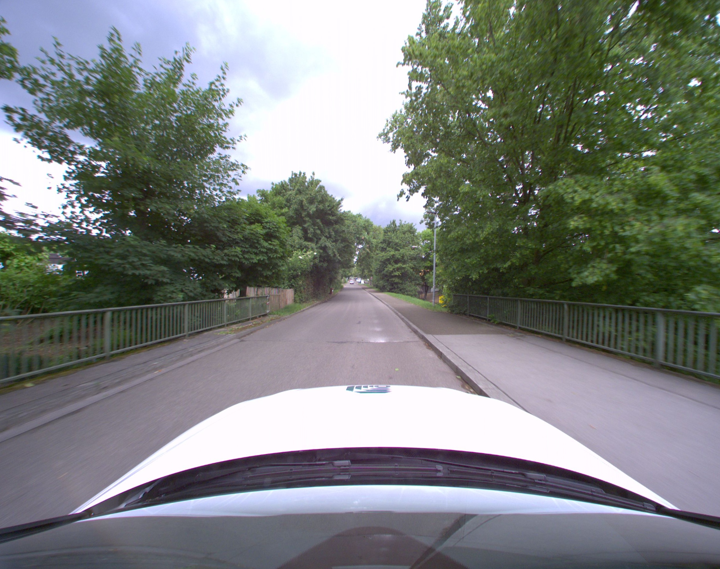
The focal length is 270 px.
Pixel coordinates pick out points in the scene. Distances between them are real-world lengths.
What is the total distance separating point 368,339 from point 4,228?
6.93 meters

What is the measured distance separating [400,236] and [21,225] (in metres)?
41.3

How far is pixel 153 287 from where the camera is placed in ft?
28.8

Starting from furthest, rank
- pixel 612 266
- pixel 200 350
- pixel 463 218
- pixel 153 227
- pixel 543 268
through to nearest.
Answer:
pixel 153 227 → pixel 463 218 → pixel 543 268 → pixel 200 350 → pixel 612 266

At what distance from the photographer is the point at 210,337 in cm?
750

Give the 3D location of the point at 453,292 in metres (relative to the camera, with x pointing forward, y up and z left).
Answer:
(14.85, -0.43, -5.16)

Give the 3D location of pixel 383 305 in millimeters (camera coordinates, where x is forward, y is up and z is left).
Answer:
(21589, -1615, -1846)

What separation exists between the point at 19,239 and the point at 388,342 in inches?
276

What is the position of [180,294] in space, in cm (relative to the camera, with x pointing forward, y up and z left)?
(965, -34, 635)

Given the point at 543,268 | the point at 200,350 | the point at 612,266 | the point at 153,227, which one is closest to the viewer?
the point at 612,266

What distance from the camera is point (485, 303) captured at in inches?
422

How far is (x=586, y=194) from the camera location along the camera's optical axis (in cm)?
549

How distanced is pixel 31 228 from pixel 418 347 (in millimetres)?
7299

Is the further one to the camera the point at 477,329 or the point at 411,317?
the point at 411,317

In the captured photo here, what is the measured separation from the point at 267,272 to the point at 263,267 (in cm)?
28

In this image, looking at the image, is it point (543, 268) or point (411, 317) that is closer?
point (543, 268)

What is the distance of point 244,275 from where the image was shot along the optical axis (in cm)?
1250

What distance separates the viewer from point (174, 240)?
9.75 meters

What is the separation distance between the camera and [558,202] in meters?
6.90

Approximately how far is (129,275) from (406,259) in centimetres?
3650

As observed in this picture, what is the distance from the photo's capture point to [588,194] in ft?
18.1

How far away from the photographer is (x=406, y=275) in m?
45.6

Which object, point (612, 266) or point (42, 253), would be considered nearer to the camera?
point (612, 266)
